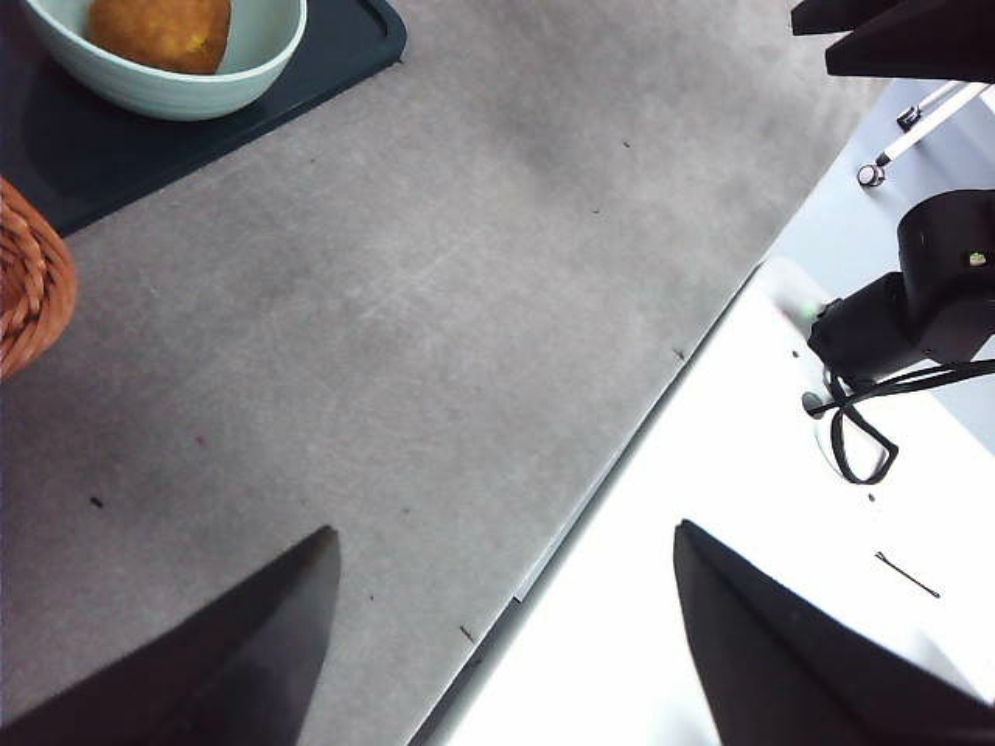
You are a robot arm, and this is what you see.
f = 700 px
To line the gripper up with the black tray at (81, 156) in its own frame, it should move 191 mm left and 51 mm up.
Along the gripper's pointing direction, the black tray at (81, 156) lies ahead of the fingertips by 224 mm.
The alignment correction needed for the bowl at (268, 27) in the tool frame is 119 mm left and 109 mm up.
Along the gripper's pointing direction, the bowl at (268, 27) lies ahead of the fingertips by 281 mm.
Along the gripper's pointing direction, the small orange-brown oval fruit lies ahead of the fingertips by 237 mm.
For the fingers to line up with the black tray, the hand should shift 191 mm left.
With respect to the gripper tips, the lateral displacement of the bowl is 119 mm left.
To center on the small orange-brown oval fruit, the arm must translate left.
